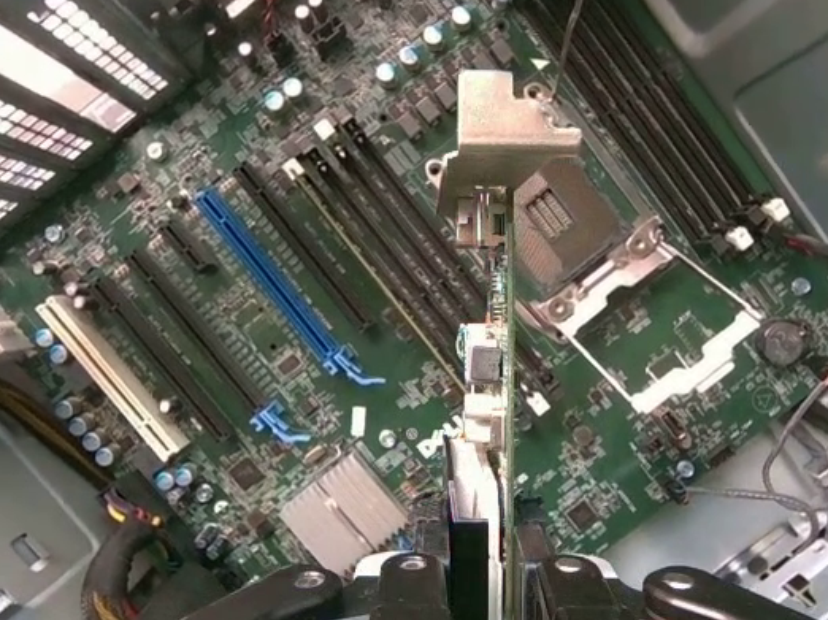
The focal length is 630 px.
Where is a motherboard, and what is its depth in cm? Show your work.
Pixel: (248, 305)
Opposite edges: (155, 484), (700, 88)
Span in the image = √((700 − 155)² + (484 − 88)²) = 674 px
Physical span ≈ 30.5 cm
Depth = focal length × physical span ÷ span in the image = 630 × 30.5 ÷ 674 = 28.5 cm
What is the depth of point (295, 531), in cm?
28.0
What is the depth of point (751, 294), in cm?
29.1
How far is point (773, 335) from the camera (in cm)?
28.7
